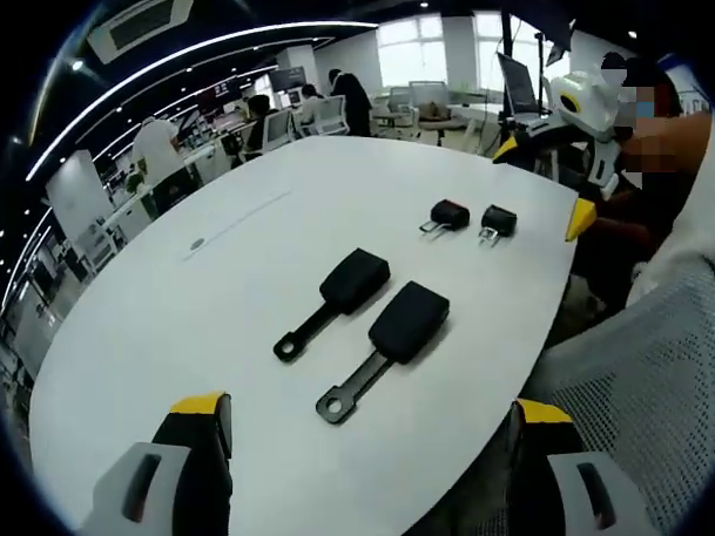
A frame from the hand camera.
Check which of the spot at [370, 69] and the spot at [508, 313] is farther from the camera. spot at [370, 69]
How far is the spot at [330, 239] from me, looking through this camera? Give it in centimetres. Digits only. 33.6
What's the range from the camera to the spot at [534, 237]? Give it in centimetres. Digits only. 29.2
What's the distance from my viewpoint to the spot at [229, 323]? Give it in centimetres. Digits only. 24.9
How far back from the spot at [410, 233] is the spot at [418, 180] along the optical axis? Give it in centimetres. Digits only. 11.4
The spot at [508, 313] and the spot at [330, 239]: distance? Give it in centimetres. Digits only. 24.0
